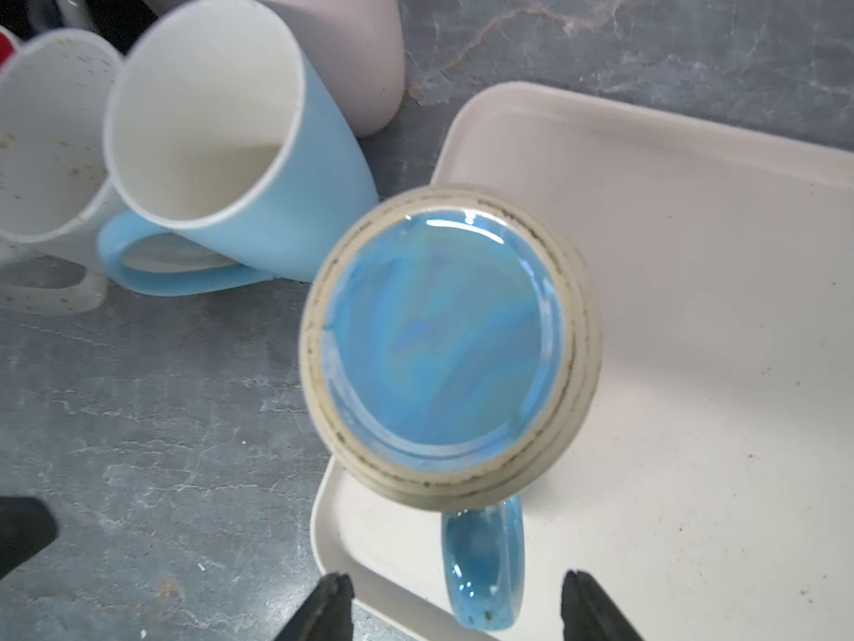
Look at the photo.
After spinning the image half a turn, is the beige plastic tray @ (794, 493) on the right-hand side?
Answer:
no
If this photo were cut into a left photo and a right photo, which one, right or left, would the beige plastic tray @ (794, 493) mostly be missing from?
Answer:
left
